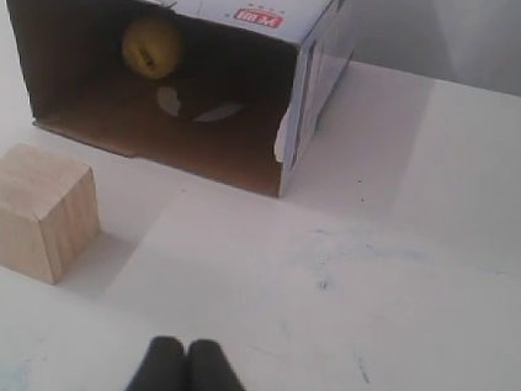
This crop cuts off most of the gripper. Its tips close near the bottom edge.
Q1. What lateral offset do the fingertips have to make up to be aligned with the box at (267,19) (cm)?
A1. right 6.0 cm

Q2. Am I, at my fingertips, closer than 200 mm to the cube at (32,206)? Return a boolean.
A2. false

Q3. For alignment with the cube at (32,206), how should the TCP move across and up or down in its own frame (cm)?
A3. left 9.3 cm and down 5.5 cm

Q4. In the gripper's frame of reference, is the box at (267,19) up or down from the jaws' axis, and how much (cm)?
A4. up 5.4 cm

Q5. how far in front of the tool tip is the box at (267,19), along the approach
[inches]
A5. 13.0 in

